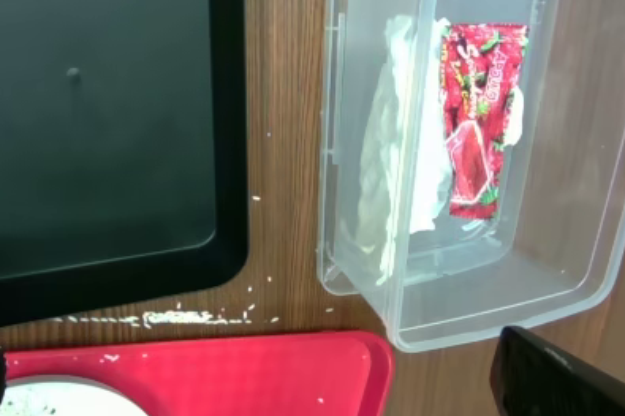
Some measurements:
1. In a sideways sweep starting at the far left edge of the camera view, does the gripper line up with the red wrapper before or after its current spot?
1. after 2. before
1
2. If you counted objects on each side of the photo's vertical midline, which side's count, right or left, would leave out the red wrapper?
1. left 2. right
1
